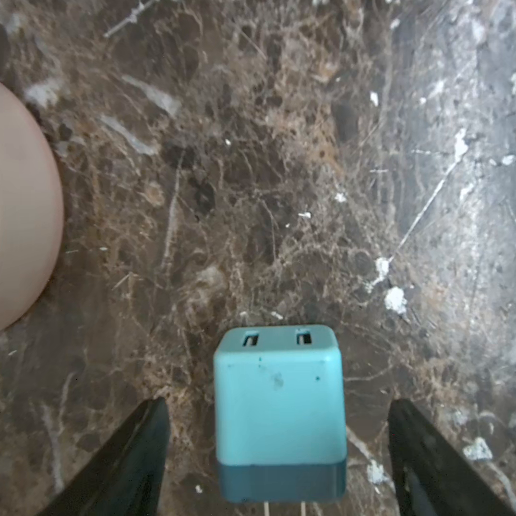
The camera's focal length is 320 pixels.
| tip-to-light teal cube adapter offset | right by 2 mm, down by 8 mm, back by 1 mm |
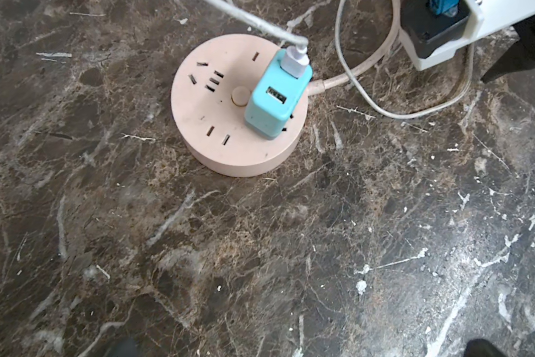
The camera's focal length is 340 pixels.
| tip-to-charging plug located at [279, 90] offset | left by 11 mm, up by 33 mm, forward by 136 mm |
